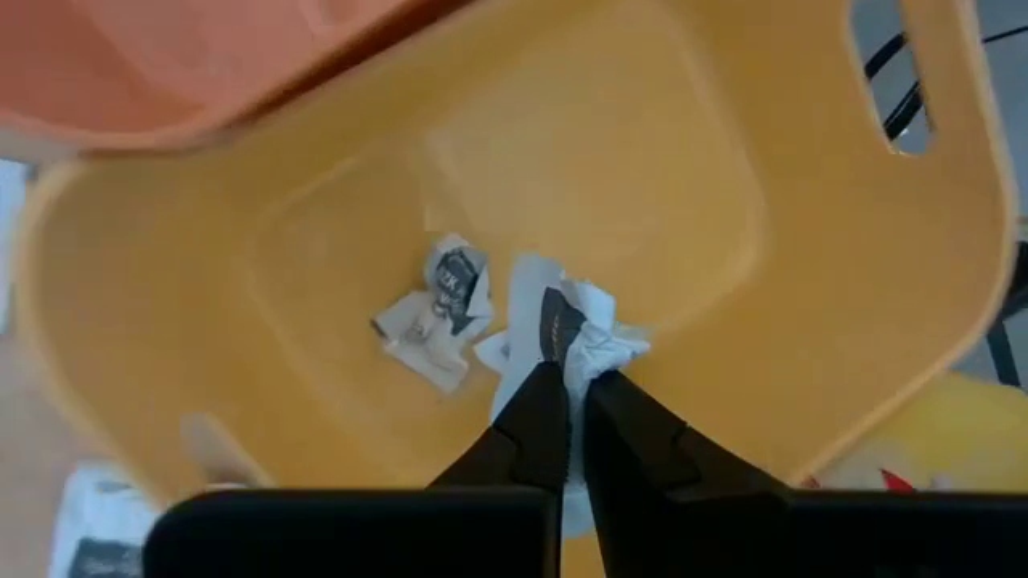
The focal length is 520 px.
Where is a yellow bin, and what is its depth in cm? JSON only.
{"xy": [636, 137], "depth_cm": 18.3}
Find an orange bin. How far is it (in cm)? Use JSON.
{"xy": [134, 73], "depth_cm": 13.8}
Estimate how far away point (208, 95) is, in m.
0.146
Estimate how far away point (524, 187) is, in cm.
17.6
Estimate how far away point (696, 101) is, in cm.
18.6
